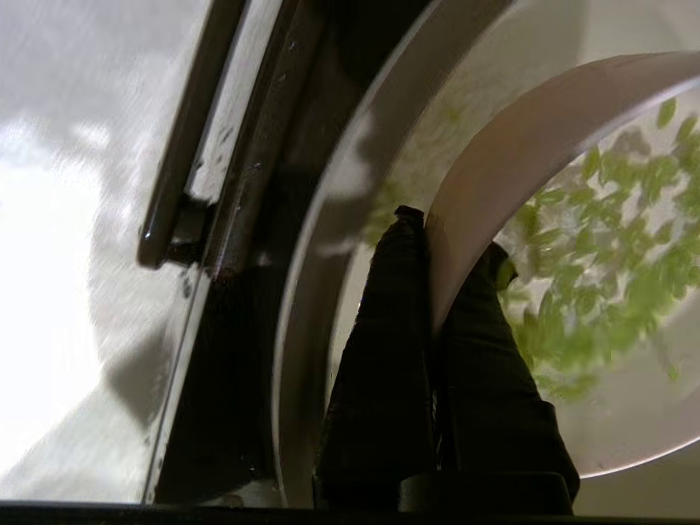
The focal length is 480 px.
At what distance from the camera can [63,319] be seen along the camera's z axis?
9.74 inches

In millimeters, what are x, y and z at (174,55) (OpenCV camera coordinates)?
(-79, -94, 221)

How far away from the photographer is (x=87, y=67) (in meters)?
0.214

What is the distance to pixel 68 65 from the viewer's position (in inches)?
8.34

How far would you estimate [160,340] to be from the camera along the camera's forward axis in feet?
0.872

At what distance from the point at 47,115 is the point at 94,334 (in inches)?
4.28

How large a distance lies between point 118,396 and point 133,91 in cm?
16.2

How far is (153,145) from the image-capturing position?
0.232 meters

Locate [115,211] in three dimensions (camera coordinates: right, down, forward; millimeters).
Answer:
(-113, -25, 237)

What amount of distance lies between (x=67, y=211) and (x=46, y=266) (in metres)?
0.030

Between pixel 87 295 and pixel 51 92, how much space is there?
0.316 ft

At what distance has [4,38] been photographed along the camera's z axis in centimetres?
20.4

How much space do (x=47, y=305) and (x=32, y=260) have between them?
2.4 cm

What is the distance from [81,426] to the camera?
10.56 inches

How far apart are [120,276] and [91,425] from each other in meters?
0.090

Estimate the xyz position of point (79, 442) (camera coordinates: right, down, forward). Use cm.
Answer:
(-15.0, 10.1, 27.1)

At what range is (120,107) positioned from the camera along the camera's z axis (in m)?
0.223

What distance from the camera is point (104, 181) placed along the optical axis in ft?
0.759
